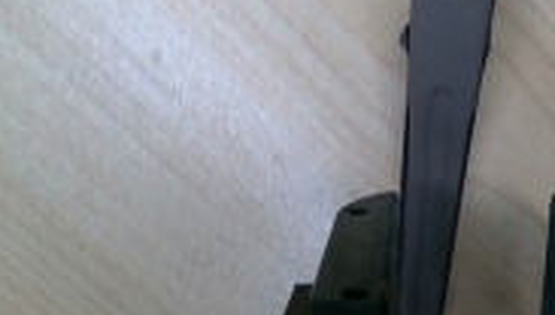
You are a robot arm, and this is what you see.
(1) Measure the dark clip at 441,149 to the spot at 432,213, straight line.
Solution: 1.1 centimeters
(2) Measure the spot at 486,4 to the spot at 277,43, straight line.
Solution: 3.8 centimeters
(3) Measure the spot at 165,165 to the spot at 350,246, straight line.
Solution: 5.3 centimeters
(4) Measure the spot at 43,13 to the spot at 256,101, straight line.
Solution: 4.0 centimeters
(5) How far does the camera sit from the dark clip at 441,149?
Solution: 10.6 centimeters
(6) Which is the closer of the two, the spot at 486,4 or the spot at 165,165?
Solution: the spot at 486,4
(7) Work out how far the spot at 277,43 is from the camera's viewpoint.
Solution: 11.8 centimeters
